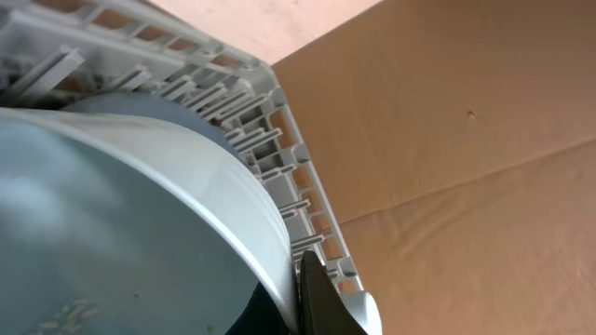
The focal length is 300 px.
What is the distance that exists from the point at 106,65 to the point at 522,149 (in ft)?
2.096

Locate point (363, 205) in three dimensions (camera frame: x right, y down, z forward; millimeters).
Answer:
(148, 85, 654)

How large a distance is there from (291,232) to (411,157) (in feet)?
1.006

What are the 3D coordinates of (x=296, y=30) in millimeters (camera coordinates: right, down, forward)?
(3, -285, 633)

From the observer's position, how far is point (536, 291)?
1.741 ft

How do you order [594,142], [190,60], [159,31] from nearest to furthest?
[159,31]
[190,60]
[594,142]

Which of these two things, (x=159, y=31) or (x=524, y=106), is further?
(x=524, y=106)

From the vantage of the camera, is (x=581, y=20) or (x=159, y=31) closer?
(x=159, y=31)

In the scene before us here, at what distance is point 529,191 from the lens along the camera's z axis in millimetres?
533

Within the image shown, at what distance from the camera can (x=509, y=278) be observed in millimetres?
547

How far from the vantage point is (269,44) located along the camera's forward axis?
0.641m

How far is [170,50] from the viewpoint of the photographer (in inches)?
12.42

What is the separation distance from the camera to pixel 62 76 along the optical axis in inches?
7.60

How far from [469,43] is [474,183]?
0.266 meters

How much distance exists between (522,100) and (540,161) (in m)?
0.113

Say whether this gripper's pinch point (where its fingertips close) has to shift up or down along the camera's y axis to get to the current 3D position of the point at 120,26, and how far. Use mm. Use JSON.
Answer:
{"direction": "up", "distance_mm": 157}

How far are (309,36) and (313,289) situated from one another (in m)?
0.681

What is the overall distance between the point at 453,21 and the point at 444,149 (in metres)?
0.245

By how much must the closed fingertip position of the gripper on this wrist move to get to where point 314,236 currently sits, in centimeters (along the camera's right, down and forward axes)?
(2.9, 7.2, 36.1)

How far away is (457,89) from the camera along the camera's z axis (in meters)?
0.576

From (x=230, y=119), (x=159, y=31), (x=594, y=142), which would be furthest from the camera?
(x=594, y=142)

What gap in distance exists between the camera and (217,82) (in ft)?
1.389

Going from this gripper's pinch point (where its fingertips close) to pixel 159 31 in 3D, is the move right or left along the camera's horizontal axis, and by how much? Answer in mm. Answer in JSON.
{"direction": "left", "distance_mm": 134}

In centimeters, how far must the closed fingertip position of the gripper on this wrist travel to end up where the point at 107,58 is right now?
27.6

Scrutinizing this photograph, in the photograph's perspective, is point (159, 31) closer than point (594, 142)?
Yes

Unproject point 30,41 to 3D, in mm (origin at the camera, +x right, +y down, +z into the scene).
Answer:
(-190, -89, 215)

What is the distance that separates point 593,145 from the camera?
1.628 feet
